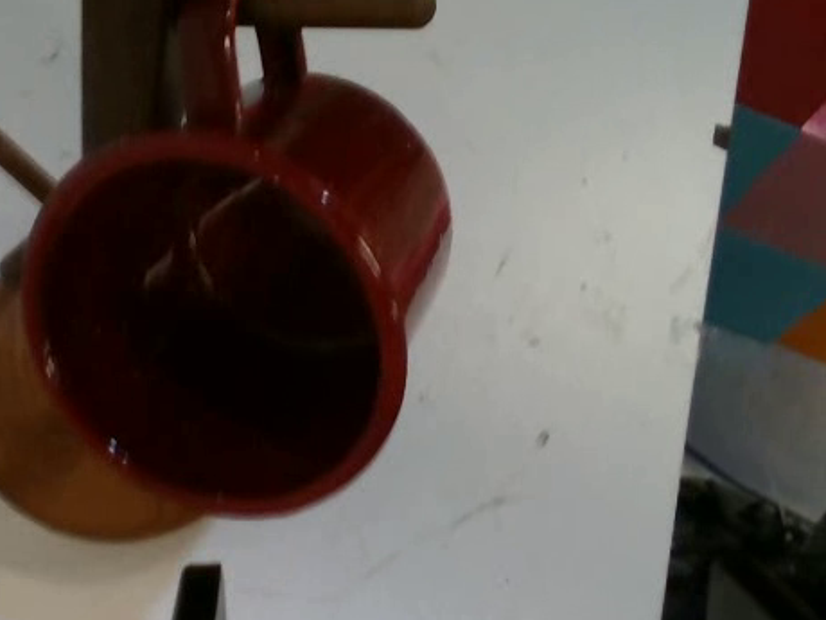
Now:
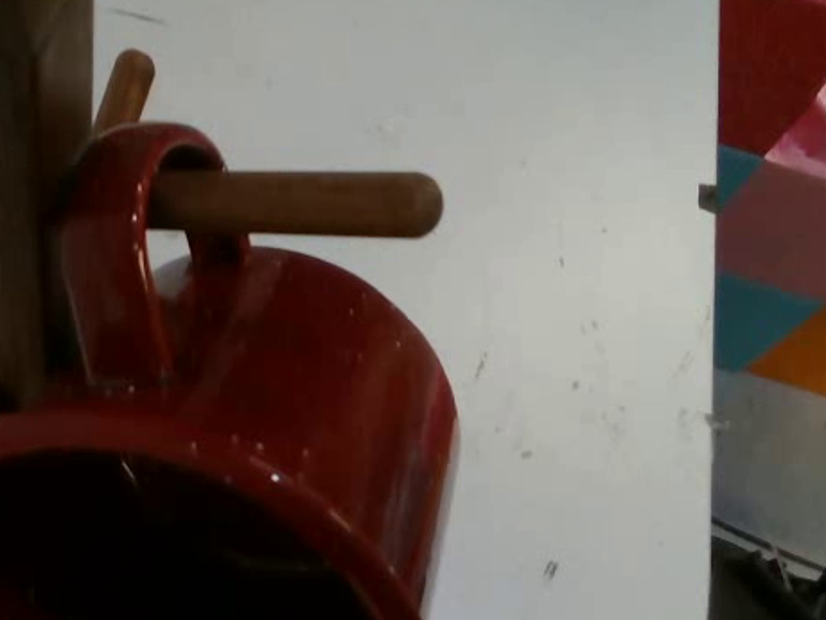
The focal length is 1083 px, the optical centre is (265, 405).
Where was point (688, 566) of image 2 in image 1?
[665, 447]
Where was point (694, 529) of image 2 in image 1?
[674, 418]
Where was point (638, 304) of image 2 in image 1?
[647, 224]
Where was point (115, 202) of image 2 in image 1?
[216, 0]
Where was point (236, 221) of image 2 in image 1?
[295, 17]
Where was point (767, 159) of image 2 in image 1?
[805, 130]
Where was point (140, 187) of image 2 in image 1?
out of view
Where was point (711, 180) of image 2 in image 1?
[727, 122]
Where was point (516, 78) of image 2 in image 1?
[559, 19]
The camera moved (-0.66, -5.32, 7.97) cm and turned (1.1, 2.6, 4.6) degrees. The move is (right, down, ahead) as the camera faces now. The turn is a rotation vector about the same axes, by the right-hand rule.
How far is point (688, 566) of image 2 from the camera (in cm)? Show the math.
Match in image 1: (665, 447)
Lens distortion: small
Corrected for the turn = (665, 447) rotated by (-1.1, -2.6, -4.6) degrees = (613, 437)
Shift in y = 437 - 566 = -129 px
Pixels from centre = 437 - 405 = 32 px
Depth = (focal length * move down - pixels from centre * move ahead) / shift = (1083 * (-5.32) - 32 * 7.97) / (-129) = (-5761.56 - 255.04) / (-129) = -6016.6 / (-129) = 46.6 cm
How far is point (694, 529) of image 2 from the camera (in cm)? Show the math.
Match in image 1: (674, 418)
Lens distortion: small
Corrected for the turn = (674, 418) rotated by (-1.1, -2.6, -4.6) degrees = (619, 408)
Shift in y = 408 - 529 = -121 px
Pixels from centre = 408 - 405 = 3 px
Depth = (focal length * move down - pixels from centre * move ahead) / shift = (1083 * (-5.32) - 3 * 7.97) / (-121) = (-5761.56 - 23.91) / (-121) = -5785.47 / (-121) = 47.8 cm
